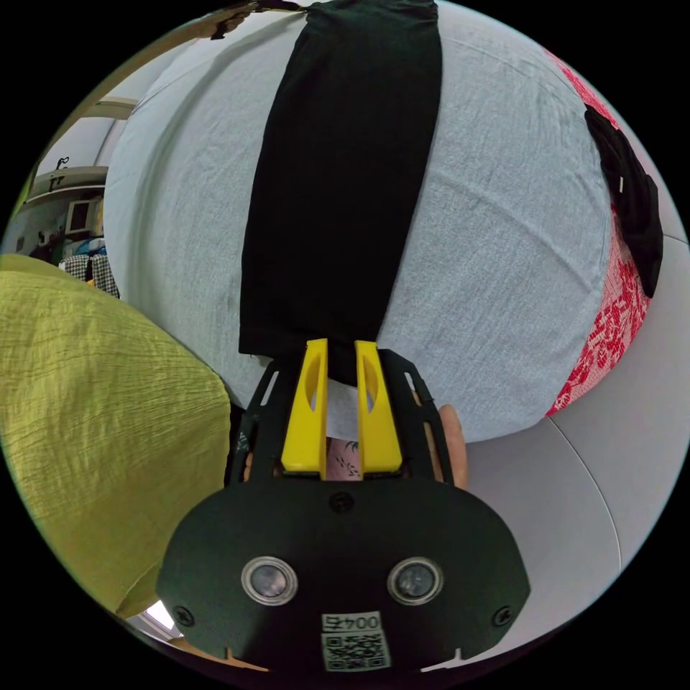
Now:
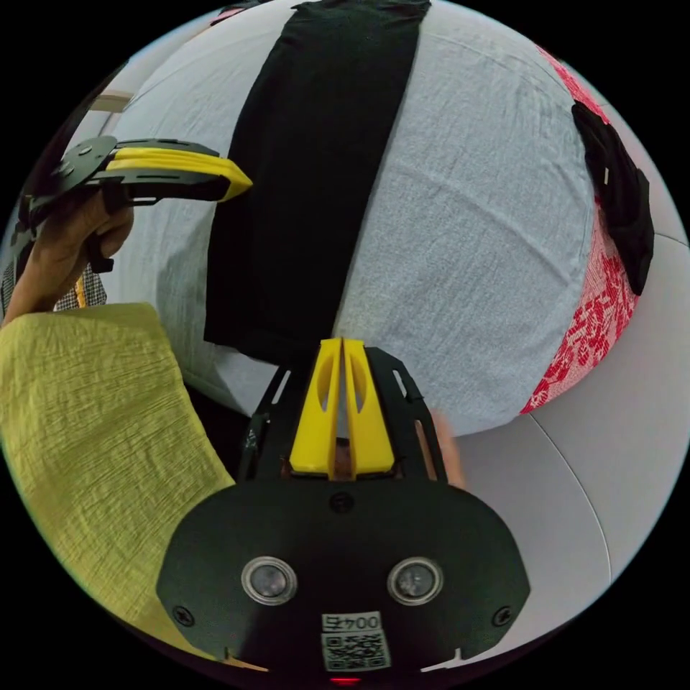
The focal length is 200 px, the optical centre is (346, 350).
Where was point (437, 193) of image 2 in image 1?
[477, 205]
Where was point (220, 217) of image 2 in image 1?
[253, 221]
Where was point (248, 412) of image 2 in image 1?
hidden
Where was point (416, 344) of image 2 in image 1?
[456, 352]
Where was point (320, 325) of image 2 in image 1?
[362, 333]
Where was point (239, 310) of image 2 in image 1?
[278, 319]
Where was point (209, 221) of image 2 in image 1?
[242, 225]
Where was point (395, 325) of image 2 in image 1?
[438, 334]
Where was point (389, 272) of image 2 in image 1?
[434, 282]
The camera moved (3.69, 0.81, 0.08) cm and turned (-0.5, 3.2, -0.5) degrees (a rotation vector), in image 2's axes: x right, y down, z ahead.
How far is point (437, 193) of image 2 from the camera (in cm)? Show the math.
Match in image 1: (477, 205)
Lens distortion: too large to triangulate
Depth ≈ 15.7 cm
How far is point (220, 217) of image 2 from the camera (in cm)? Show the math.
Match in image 1: (253, 221)
Lens distortion: too large to triangulate
Depth ≈ 18.1 cm
